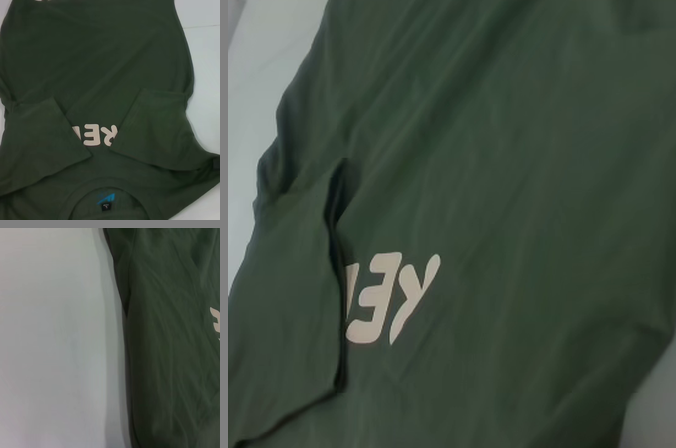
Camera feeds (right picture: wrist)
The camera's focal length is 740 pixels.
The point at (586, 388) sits 27.2 centimeters from the camera.
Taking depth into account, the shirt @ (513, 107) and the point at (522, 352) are 14.1 centimeters apart.
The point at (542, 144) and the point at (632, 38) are 6.0 centimeters apart.
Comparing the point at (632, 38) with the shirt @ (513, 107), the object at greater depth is the shirt @ (513, 107).
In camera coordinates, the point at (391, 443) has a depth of 34.4 centimeters.
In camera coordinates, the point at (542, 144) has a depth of 34.7 centimeters.
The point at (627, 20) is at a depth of 33.7 centimeters.
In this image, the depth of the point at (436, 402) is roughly 32.8 centimeters.
